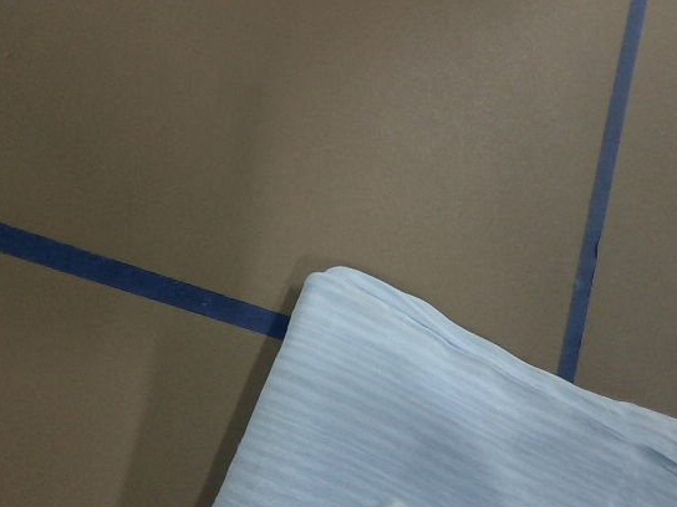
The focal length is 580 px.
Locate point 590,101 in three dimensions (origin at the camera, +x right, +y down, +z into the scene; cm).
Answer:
(12.5, -7.6, 28.9)

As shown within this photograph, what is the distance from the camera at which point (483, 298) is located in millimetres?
258

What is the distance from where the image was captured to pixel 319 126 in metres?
0.244

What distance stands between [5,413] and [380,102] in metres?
0.189

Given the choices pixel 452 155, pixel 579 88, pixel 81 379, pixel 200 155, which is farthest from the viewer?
pixel 579 88

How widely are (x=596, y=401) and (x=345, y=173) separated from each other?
0.503 feet

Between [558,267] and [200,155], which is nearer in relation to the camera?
[200,155]

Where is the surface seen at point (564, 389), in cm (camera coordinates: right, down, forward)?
(10.1, 6.1, 26.2)

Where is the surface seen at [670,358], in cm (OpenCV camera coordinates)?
(16.2, 5.1, 28.6)

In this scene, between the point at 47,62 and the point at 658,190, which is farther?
the point at 658,190

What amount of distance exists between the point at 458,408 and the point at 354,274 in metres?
0.070

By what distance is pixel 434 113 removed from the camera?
0.262 metres

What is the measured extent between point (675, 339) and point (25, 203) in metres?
0.297

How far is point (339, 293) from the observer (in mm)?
229

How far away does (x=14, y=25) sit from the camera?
0.694 ft

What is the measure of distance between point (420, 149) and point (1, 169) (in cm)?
16.6

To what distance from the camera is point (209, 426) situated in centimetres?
21.7

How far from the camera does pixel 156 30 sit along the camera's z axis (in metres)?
0.227

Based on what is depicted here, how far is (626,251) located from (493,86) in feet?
0.339

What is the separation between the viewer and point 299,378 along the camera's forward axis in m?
0.222

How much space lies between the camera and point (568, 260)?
0.895ft

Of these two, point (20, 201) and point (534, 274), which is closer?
point (20, 201)

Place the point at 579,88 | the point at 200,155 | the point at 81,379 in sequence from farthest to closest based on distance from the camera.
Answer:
the point at 579,88 > the point at 200,155 > the point at 81,379
